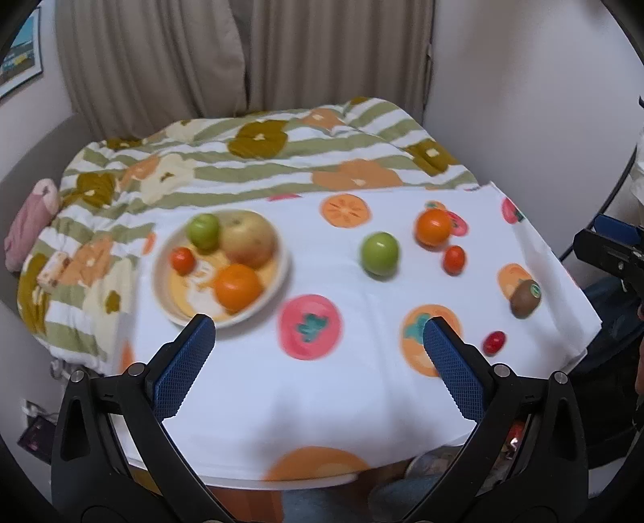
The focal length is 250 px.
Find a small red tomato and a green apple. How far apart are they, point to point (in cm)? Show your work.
Small red tomato: at (182, 258), depth ≈ 30.0 cm
Green apple: at (381, 251), depth ≈ 29.6 cm
Gap across the image ≈ 26.2 cm
Depth gap = 30.0 - 29.6 = 0.4 cm
Straight-line distance = √(gap across the image² + depth gap²) = √(26.2² + 0.4²) = 26.2 cm
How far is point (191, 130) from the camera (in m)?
1.012
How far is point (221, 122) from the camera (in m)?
0.985
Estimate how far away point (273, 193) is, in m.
0.721
